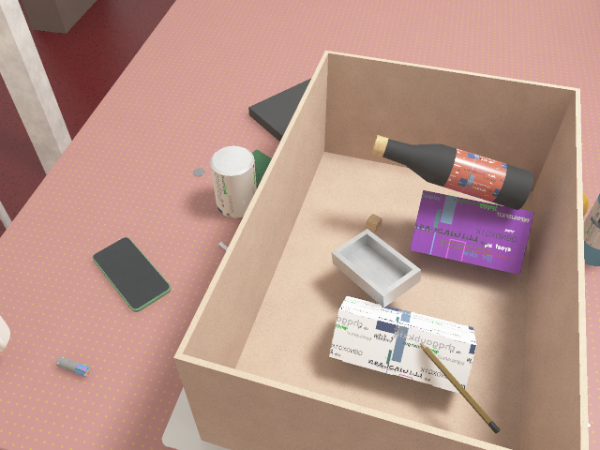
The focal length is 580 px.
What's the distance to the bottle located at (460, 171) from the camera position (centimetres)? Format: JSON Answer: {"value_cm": 84.6}
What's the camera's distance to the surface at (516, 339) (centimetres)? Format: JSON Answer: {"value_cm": 85.6}
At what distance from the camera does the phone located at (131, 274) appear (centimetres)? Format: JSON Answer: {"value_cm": 93.0}
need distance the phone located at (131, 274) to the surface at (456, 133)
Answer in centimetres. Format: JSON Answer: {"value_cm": 59.8}
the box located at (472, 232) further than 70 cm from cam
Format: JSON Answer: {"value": true}
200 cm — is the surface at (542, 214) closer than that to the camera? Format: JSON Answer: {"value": true}
